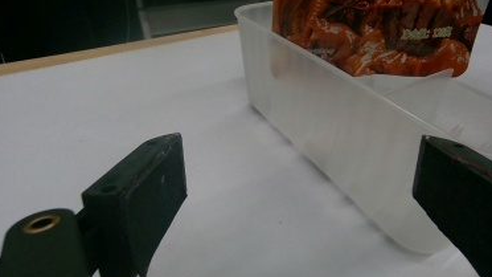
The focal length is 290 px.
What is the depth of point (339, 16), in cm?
21.2
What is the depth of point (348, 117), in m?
0.17
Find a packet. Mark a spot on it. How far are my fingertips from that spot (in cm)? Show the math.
Where the fingertips would meet: at (297, 151), depth ≈ 11.4 cm
Packet: at (386, 23), depth ≈ 21.6 cm
Forward = object depth - fingertip depth = 21.6 - 11.4 = 10.2 cm
Right of the fingertips ≈ 7.7 cm
Down from the fingertips ≈ -9.0 cm
Distance = √(forward² + right² + down²) = √(10.2² + 7.7² + (-9.0)²) = 15.6 cm
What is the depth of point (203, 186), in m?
0.21
